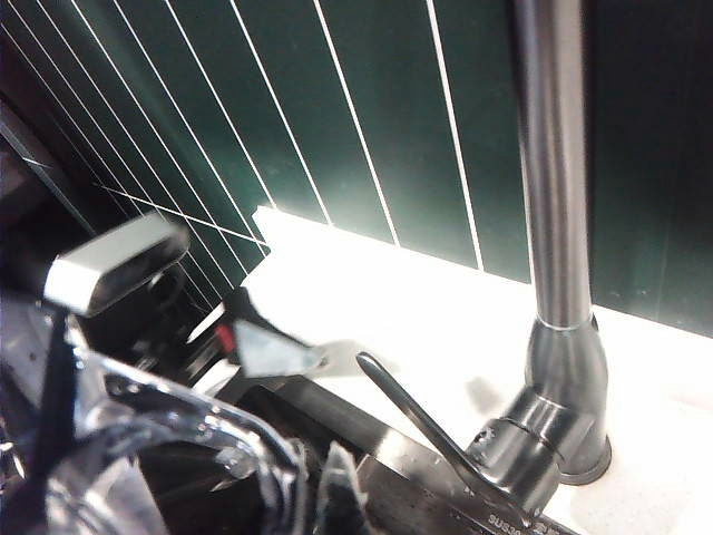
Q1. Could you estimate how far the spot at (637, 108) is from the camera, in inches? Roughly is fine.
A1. about 9 in

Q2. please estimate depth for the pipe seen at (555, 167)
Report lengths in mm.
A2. about 165 mm

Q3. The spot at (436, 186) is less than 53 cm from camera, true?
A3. yes

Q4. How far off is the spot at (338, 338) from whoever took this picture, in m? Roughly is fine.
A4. about 0.45 m

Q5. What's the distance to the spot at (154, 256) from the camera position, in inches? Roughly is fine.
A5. about 11 in

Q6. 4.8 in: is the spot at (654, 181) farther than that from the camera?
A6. yes

